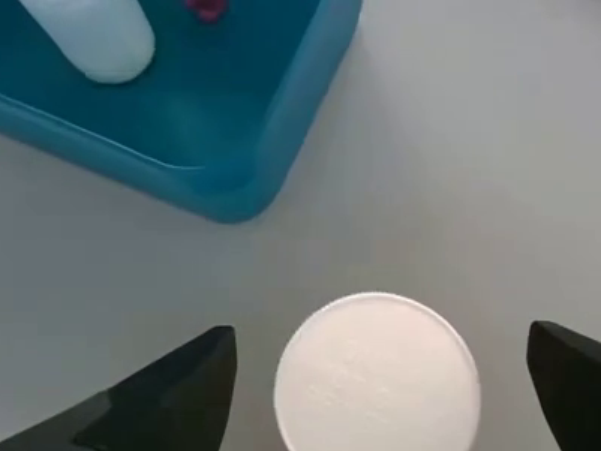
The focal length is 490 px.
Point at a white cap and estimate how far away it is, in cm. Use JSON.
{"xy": [376, 376], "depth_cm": 10.9}
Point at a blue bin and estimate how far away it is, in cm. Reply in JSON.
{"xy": [191, 132], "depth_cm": 19.0}
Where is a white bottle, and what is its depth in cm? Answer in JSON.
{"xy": [98, 29], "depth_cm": 16.1}
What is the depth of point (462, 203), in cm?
18.6
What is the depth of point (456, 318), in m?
0.175
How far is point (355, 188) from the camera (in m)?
0.187
